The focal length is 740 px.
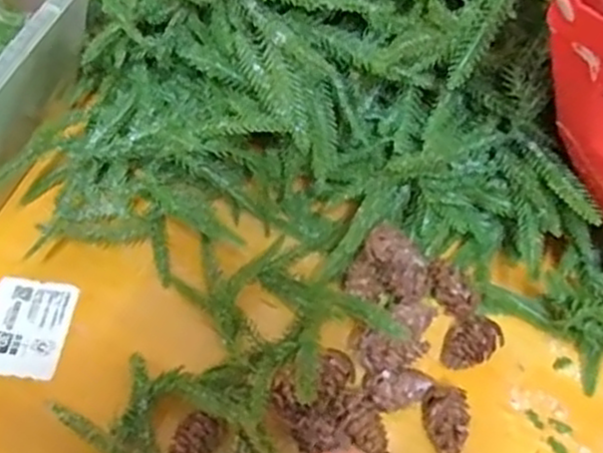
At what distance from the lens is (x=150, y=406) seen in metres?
0.384

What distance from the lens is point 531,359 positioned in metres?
0.423

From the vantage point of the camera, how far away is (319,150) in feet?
1.351

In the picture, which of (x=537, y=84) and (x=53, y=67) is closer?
(x=537, y=84)

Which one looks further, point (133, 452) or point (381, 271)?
point (381, 271)

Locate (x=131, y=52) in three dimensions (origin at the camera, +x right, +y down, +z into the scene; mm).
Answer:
(-105, -107, 447)

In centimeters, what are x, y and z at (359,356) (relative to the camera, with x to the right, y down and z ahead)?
(3.0, 6.8, 39.2)

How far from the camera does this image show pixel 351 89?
42.1 centimetres

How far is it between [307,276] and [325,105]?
10.0 cm

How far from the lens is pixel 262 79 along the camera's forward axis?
39.5cm

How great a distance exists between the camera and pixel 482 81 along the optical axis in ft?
1.339

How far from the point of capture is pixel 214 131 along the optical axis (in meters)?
0.401

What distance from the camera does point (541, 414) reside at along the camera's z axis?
406mm

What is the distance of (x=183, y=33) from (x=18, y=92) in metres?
0.103

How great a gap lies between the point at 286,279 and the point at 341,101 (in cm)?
10.8

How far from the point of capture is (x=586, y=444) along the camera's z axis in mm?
396

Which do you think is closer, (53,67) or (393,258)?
(393,258)

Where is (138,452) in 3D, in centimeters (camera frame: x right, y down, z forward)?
(-8.3, 11.4, 37.6)

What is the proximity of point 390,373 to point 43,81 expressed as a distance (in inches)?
10.53

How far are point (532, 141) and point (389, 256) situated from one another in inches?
3.87

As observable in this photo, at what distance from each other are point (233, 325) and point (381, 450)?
100 mm
